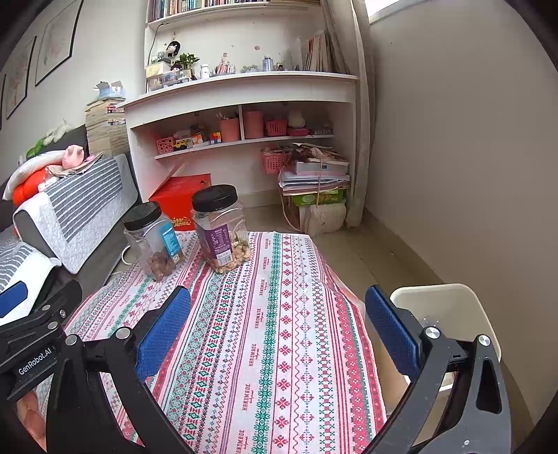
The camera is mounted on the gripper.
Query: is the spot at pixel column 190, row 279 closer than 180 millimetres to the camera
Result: No.
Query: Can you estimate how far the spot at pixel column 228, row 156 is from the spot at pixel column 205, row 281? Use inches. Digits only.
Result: 37.5
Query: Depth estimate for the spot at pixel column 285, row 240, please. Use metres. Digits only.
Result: 0.545
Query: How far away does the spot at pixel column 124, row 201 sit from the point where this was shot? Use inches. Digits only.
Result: 36.3
